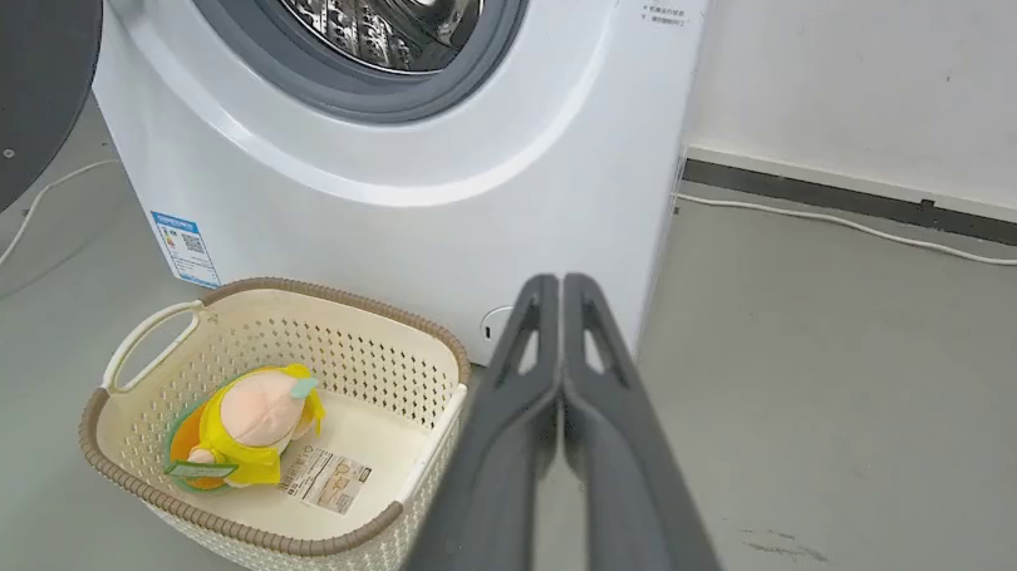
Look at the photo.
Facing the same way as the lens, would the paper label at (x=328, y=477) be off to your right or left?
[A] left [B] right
[A] left
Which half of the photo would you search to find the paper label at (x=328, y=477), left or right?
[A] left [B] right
[A] left
